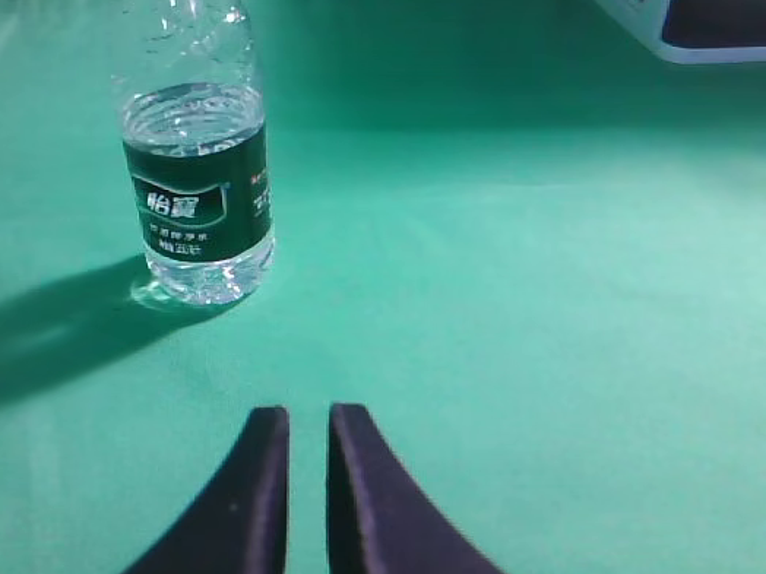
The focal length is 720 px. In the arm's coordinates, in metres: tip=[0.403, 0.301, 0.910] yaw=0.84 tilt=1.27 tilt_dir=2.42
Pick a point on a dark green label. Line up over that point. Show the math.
Dark green label: at (193, 164)
Where the gripper would land: below the picture
Gap right in the picture ≈ -0.045 m
Gap up in the picture ≈ 0.167 m
Picture right, in the arm's axes = (cos(yaw), sin(yaw)) = (cos(0.84), sin(0.84)) = (0.667, 0.745)
Picture up, in the arm's axes = (-sin(yaw), cos(yaw)) = (-0.745, 0.667)
Move = gap right × picture right + gap up × picture up = -0.045 × (0.667, 0.745) + 0.167 × (-0.745, 0.667) = (-0.154, 0.078) m
Goal = tip + move = (0.403, 0.301) + (-0.154, 0.078) = (0.249, 0.379) m
Length of the move = √((-0.154)² + 0.078²) = 0.173 m
Lined up before the move (within 0.02 m)? 0.173 ≥ 0.02, so no
